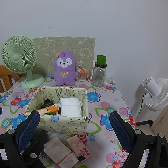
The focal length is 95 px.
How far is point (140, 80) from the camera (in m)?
0.68
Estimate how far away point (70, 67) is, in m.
0.56
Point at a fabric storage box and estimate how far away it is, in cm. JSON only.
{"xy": [60, 123], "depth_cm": 25.8}
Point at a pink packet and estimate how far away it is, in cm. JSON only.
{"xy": [79, 148], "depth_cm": 24.7}
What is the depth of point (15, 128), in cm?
29.7
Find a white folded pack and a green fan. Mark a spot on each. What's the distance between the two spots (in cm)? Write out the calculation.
White folded pack: at (70, 109), depth ~ 30.3 cm
Green fan: at (20, 57), depth ~ 40.1 cm
Offset across the image ~ 33.8 cm
Depth offset = 40.1 - 30.3 = 9.8 cm
Straight-line distance = sqrt(offset across the image**2 + depth offset**2) = sqrt(33.8**2 + 9.8**2) = 35.2 cm
